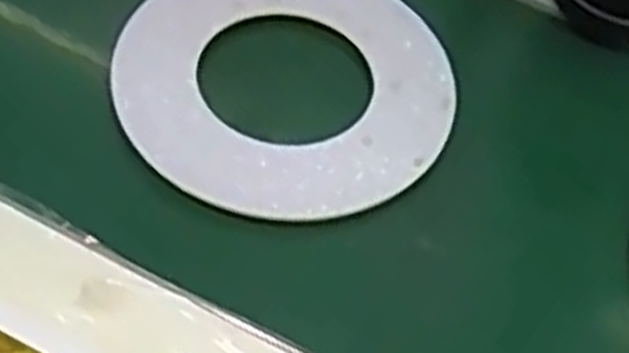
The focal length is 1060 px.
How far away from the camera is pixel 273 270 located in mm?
557

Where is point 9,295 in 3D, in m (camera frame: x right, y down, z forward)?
(-0.148, 0.058, 0.517)

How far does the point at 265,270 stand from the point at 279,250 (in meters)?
0.013

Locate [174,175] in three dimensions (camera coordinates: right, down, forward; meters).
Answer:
(-0.073, 0.000, 0.557)

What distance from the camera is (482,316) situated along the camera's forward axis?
0.549 metres

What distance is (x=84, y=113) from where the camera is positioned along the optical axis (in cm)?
72.8

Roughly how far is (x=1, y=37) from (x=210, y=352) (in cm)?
29.3

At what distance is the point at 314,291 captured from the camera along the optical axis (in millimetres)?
553

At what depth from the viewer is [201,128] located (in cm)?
58.3

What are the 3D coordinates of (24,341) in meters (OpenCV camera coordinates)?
(-0.138, 0.079, 0.504)

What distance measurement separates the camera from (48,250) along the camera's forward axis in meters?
0.528

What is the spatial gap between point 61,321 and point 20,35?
0.823 feet

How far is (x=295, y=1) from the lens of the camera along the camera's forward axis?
653 millimetres

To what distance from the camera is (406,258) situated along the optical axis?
22.15 inches

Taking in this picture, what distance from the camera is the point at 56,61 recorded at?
701 millimetres
